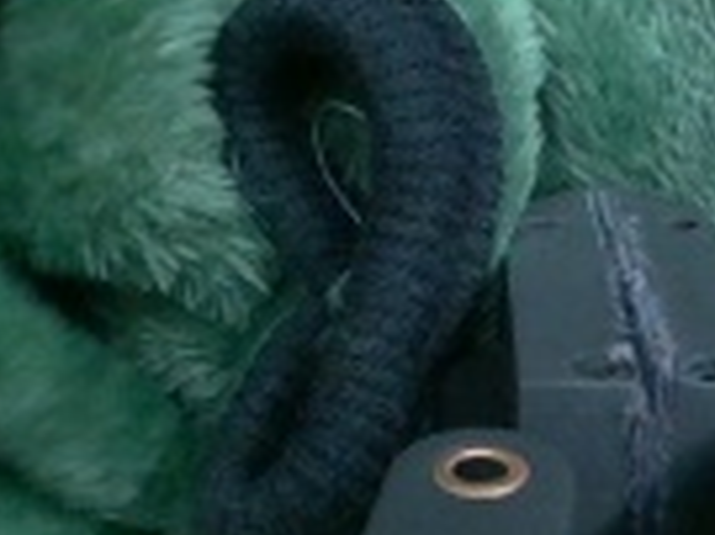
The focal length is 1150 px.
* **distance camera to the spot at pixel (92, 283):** 10.1 cm
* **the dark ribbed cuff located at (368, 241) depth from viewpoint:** 9.4 cm
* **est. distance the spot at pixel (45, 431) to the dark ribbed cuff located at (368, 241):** 3.0 cm
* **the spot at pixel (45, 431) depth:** 9.6 cm
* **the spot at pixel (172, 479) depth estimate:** 9.9 cm
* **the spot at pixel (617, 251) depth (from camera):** 9.5 cm
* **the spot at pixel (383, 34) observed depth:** 9.4 cm
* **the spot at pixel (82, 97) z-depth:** 9.6 cm
